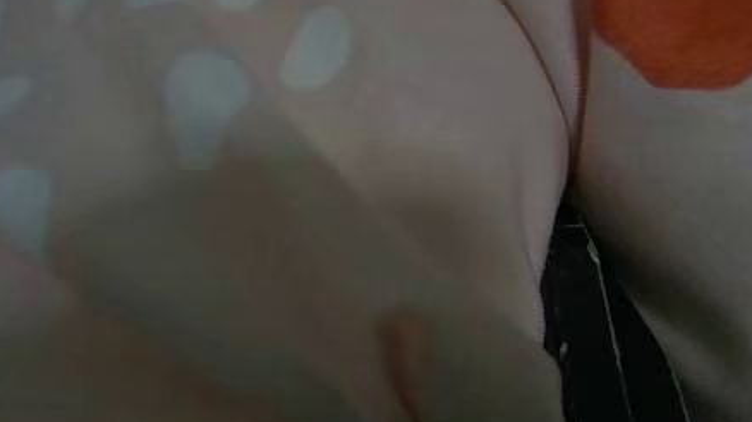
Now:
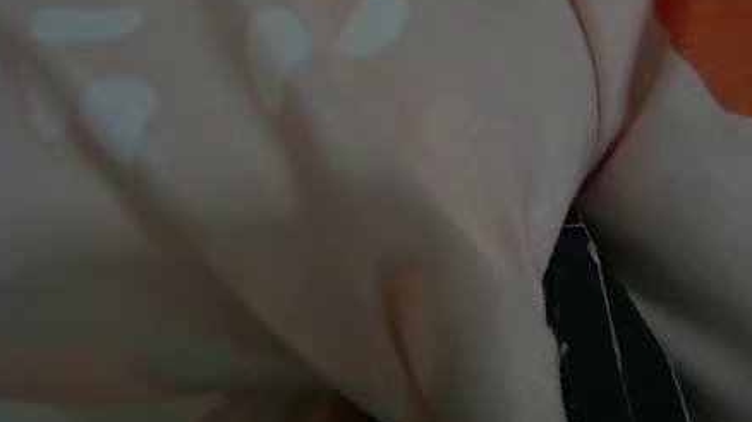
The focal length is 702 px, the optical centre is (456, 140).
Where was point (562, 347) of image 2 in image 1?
on the gripper
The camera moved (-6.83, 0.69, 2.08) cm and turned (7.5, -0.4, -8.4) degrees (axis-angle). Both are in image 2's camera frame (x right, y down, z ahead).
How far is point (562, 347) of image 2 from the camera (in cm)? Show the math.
In image 1: it moves with the camera, so can't triangulate
Depth by eye ≈ 6.9 cm
